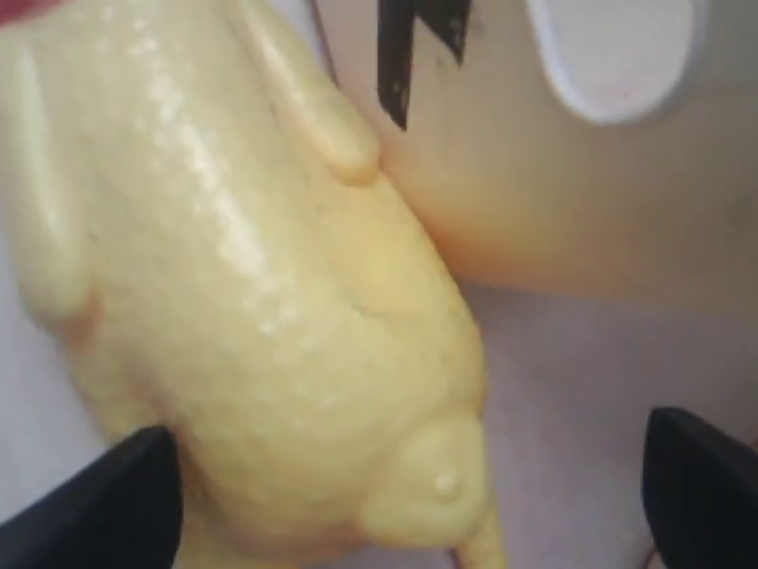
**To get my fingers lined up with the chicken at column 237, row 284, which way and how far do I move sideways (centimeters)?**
2.8 centimeters to the left

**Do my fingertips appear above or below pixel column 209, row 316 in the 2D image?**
below

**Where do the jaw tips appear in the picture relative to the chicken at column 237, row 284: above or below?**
below

